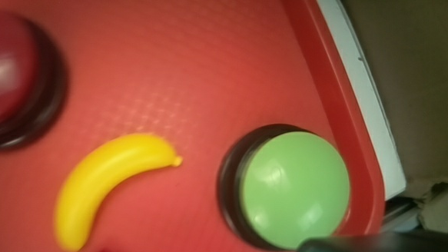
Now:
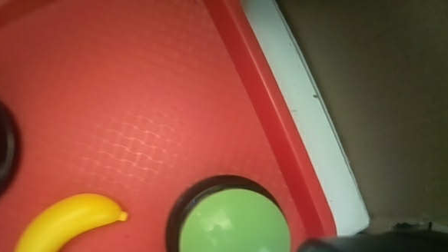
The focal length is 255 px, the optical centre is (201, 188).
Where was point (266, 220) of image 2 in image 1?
[329, 165]
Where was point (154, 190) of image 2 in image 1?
[207, 138]
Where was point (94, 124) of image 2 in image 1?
[149, 65]
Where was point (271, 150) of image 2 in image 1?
[321, 105]
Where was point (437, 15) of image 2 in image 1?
out of view
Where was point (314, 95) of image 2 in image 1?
[359, 58]
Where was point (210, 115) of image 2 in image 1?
[264, 66]
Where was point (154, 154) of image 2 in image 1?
[208, 99]
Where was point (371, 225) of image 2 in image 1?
[408, 188]
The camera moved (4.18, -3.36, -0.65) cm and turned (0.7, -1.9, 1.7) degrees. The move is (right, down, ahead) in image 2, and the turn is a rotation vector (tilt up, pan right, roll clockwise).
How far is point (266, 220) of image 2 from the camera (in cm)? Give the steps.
In image 1: (329, 165)
Lens distortion: small
Corrected for the turn = (329, 165) rotated by (-0.7, 1.9, -1.7) degrees = (339, 164)
Disparity in x = 339 - 266 = 73 px
Pixels from centre = 339 - 201 = 138 px
Depth = (focal length · move right - pixels from centre · move ahead) / disparity = (255 · 4.18 - 138 · (-0.65)) / 73 = (1065.9 - (-89.7)) / 73 = 1155.6 / 73 = 15.8 cm
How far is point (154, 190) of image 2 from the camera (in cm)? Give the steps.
In image 1: (207, 138)
Lens distortion: small
Corrected for the turn = (207, 138) rotated by (-0.7, 1.9, -1.7) degrees = (214, 141)
Disparity in x = 214 - 154 = 60 px
Pixels from centre = 214 - 201 = 13 px
Depth = (focal length · move right - pixels from centre · move ahead) / disparity = (255 · 4.18 - 13 · (-0.65)) / 60 = (1065.9 - (-8.45)) / 60 = 1074.35 / 60 = 17.9 cm
